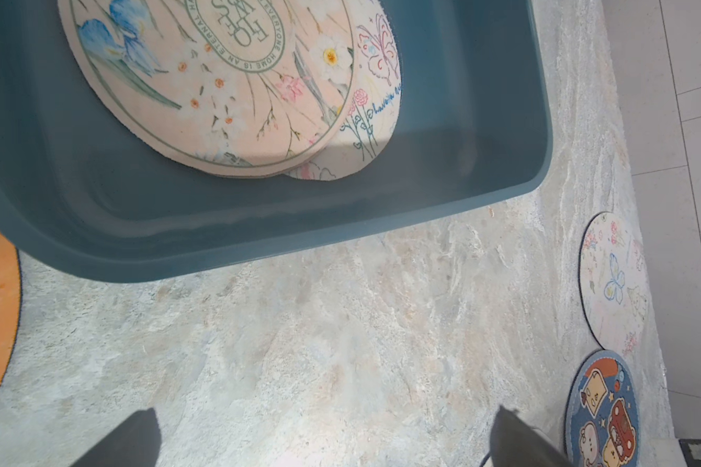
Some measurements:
Aligning the TCP with the floral coaster @ (218, 35) requires a shift to the left.
The separation between the fingertips and the teal storage box @ (535, 55) measures 0.29 meters.
The approach depth from the fingertips to the floral coaster @ (218, 35) is about 0.17 meters.
The gripper, to aim squarely at the floral coaster @ (218, 35), must move in the image up.
